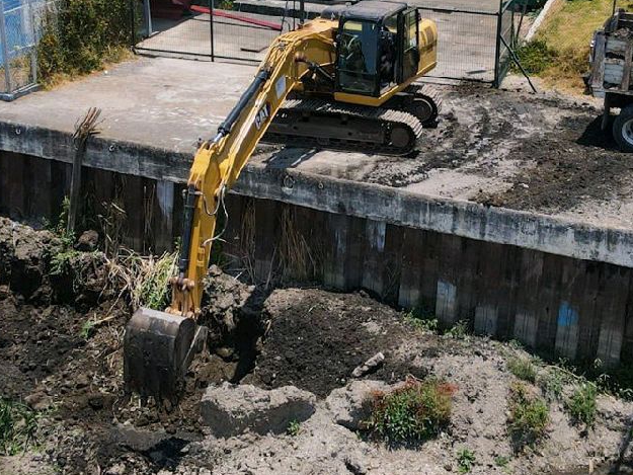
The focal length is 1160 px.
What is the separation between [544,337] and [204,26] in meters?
12.1

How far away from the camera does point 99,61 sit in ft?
69.7

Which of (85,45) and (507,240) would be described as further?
(85,45)

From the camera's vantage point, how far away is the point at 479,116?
18841mm

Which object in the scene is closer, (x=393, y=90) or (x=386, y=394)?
(x=386, y=394)

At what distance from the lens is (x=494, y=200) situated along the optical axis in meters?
15.3

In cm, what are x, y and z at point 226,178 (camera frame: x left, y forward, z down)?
(113, 1456, -74)

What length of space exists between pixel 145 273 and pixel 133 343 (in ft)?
11.4

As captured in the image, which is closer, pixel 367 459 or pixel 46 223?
pixel 367 459

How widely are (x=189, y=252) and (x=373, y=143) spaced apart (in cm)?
454

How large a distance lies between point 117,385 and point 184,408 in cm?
114

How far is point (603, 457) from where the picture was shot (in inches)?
547

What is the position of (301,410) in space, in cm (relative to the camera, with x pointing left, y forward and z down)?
(18, 1416, 210)

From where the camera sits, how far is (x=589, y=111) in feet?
63.0

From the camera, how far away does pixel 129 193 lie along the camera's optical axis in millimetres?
17573

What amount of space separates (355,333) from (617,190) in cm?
416

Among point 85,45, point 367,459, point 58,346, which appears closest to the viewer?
point 367,459

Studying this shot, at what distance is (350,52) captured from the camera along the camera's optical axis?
16.7 metres

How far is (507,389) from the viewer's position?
1434 cm

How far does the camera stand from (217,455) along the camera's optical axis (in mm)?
13779

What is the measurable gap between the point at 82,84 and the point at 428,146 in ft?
21.4

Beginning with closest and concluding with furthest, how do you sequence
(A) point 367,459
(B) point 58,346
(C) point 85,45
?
(A) point 367,459
(B) point 58,346
(C) point 85,45

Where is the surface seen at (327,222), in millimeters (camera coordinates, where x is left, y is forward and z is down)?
(-158, 16278, -215)
